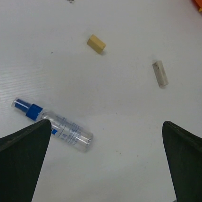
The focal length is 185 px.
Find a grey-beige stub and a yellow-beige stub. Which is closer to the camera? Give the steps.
Grey-beige stub: at (160, 73), depth ≈ 38.7 cm
Yellow-beige stub: at (96, 43), depth ≈ 34.1 cm
Comparison: 34.1 < 38.7
Answer: yellow-beige stub
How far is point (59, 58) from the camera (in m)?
0.327
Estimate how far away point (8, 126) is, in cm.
27.5
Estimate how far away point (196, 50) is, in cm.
46.7
